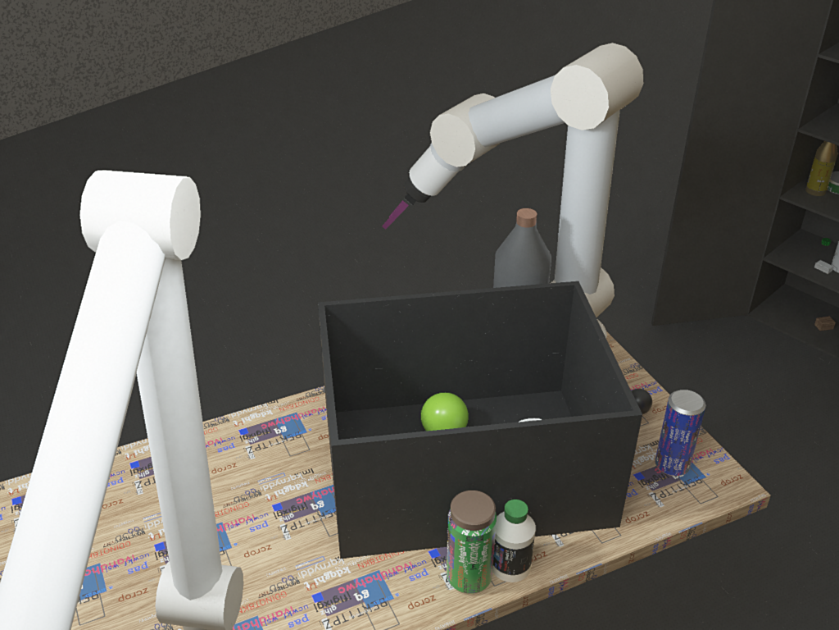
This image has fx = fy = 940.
The jar at pixel column 471, row 541 has a depth from the camera of one hundred eighteen centimetres.
Seen from the camera, of the bottle at pixel column 514, row 542 and the spot at column 233, row 623 the further one is the bottle at pixel column 514, row 542.
The distance from the can at pixel column 679, row 432 to the bottle at pixel column 514, row 542 is thirty-two centimetres.
Relative to the camera, the spot at column 514, row 245 sits at a depth of one hundred forty-four centimetres.
